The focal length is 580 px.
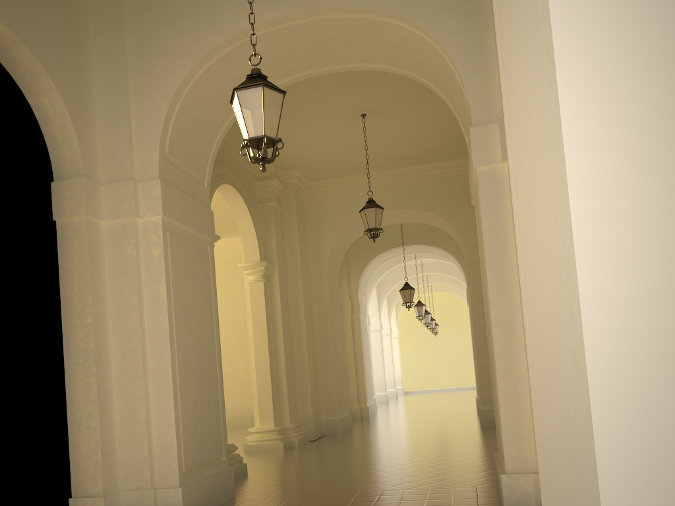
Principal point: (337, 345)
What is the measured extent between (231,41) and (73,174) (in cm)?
238

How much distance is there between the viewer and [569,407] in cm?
179

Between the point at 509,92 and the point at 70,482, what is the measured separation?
19.7ft

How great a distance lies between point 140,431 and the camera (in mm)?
6605

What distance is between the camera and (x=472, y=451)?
33.6 feet

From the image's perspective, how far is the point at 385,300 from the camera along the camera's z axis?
104 ft

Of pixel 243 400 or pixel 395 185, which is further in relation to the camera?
pixel 243 400

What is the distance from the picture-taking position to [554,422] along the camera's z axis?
2.16 meters

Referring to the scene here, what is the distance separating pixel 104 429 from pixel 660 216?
20.4 ft

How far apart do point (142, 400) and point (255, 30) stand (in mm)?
4455

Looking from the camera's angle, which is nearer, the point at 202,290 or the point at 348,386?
the point at 202,290

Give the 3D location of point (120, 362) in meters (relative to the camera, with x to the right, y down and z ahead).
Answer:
(-2.51, 0.20, 6.69)

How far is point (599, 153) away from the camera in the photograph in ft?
4.92

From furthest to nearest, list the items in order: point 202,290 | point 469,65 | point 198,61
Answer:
point 202,290
point 198,61
point 469,65

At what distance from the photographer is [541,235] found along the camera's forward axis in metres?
2.04

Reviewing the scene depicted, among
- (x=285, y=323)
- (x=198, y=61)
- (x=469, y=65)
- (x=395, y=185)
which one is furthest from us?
(x=395, y=185)

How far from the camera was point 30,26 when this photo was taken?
5885 millimetres

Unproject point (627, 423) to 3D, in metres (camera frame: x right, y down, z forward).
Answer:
(0.73, 0.20, 1.46)

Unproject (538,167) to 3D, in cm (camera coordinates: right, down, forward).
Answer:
(68, -60, 196)

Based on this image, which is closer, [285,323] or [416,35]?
[416,35]

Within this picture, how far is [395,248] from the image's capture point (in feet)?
63.1

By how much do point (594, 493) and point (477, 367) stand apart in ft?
43.6

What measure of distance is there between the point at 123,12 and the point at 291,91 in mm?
3750
